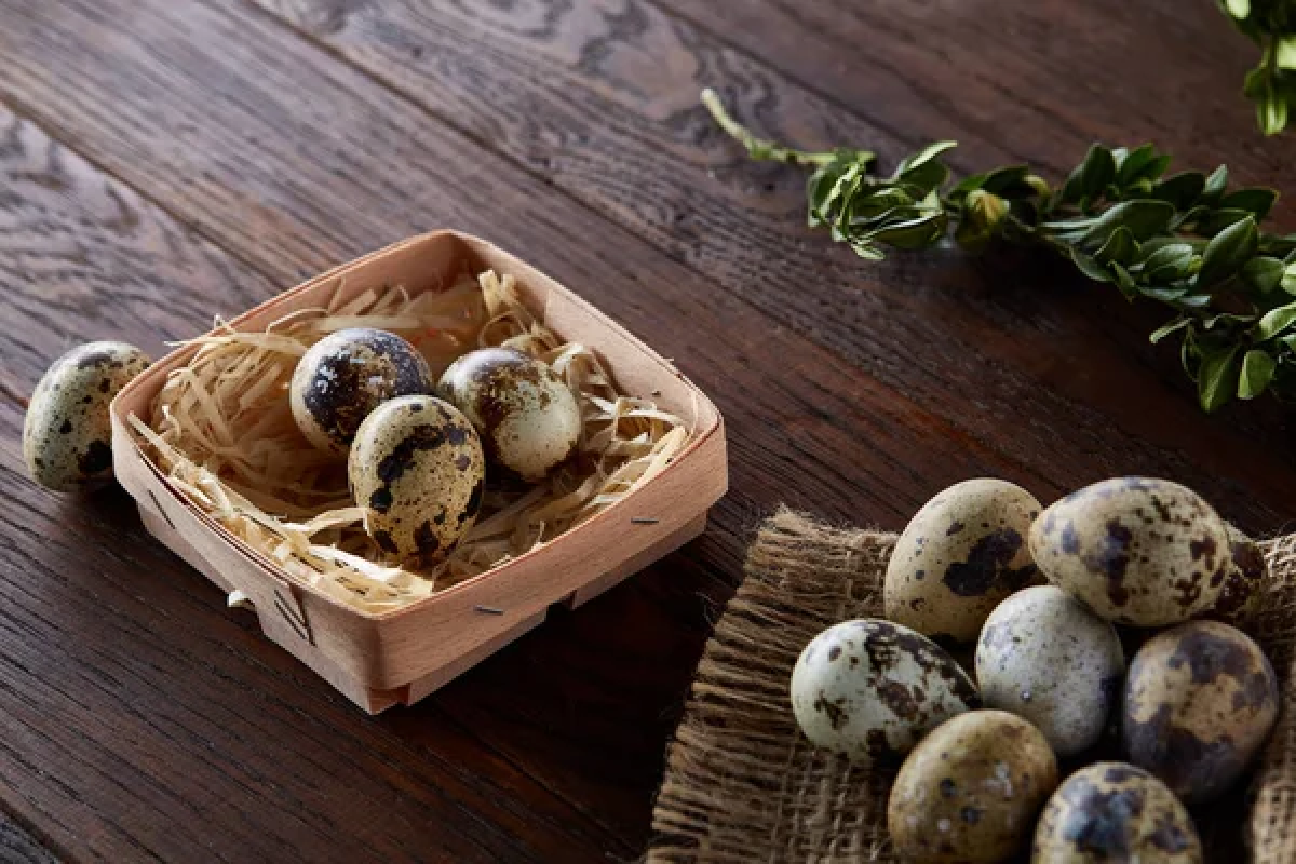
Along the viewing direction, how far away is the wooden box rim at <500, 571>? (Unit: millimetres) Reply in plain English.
From the viewpoint of this photo, the wooden box rim at <500, 571> is 517 mm away.
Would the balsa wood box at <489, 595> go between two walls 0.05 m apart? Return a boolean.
false
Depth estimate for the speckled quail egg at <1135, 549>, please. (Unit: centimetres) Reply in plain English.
The z-distance from the camera to the speckled quail egg at <1135, 549> is 48.8 cm.
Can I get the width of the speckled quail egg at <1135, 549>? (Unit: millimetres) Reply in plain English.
The breadth of the speckled quail egg at <1135, 549> is about 26 mm.
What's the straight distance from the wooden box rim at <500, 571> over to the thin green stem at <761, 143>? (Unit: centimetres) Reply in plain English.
A string stretched from the wooden box rim at <500, 571> to the thin green stem at <761, 143> would measure 20.2 cm.
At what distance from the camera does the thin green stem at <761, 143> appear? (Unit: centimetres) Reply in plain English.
The thin green stem at <761, 143> appears at a camera distance of 68.6 cm.
